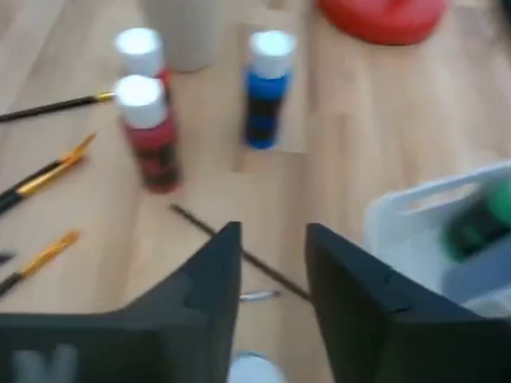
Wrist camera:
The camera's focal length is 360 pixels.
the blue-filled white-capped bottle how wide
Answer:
Approximately 3.0 cm
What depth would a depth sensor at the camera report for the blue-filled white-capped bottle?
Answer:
Approximately 23.7 cm
